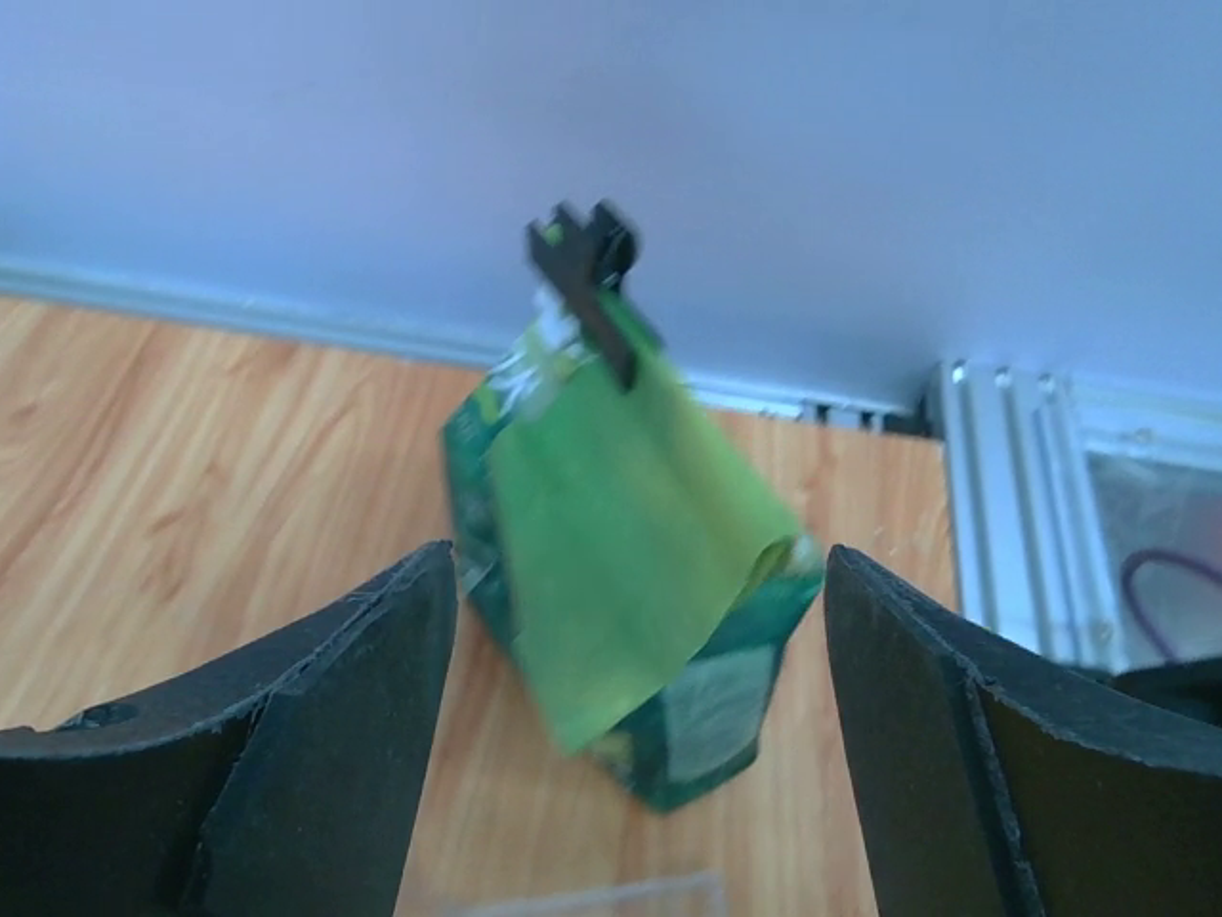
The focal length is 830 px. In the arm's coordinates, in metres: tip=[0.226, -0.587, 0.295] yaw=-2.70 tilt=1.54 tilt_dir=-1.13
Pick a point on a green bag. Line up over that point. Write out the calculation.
Green bag: at (638, 562)
Where the gripper would land: (611, 880)
Gap right in the image ≈ 0.005 m
Gap up in the image ≈ 0.059 m
Image right, in the arm's axes = (cos(yaw), sin(yaw)) = (cos(-2.70), sin(-2.70)) = (-0.904, -0.427)
Image up, in the arm's axes = (-sin(yaw), cos(yaw)) = (0.427, -0.904)
Move = gap right * image right + gap up * image up = 0.005 * (-0.904, -0.427) + 0.059 * (0.427, -0.904) = (0.021, -0.055) m
Goal = tip + move = (0.226, -0.587) + (0.021, -0.055) = (0.247, -0.642) m
Distance to move = sqrt(0.021^2 + (-0.055)^2) = 0.059 m
Lined up to begin with (within 0.02 m)? 0.059 >= 0.02, so no
